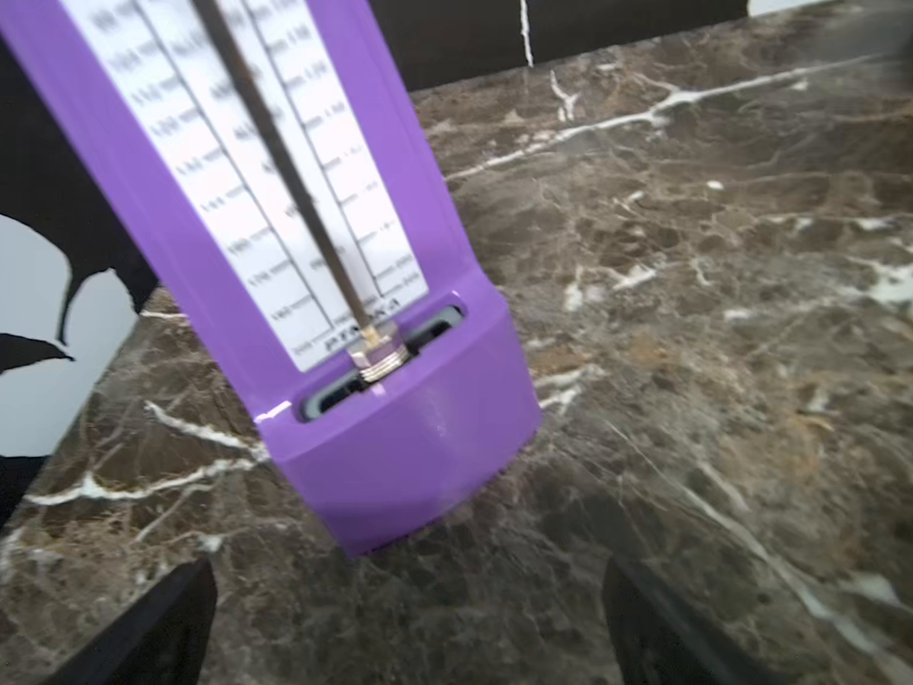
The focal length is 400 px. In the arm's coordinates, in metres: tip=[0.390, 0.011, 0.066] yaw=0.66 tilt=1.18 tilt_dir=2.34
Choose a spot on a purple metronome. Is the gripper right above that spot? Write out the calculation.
Purple metronome: at (392, 450)
Spot straight below the gripper: (449, 616)
Gap right in the picture ~ -0.007 m
Gap up in the picture ~ 0.035 m
Picture right, in the arm's axes = (cos(yaw), sin(yaw)) = (cos(0.66), sin(0.66)) = (0.790, 0.613)
Picture up, in the arm's axes = (-sin(yaw), cos(yaw)) = (-0.613, 0.790)
Move = gap right * picture right + gap up * picture up = -0.007 * (0.790, 0.613) + 0.035 * (-0.613, 0.790) = (-0.027, 0.023) m
Target = tip + move = (0.390, 0.011) + (-0.027, 0.023) = (0.363, 0.034) m
Length of the move = sqrt((-0.027)**2 + 0.023**2) = 0.035 m
Lined up (within 0.02 m)? 0.035 >= 0.02, so no
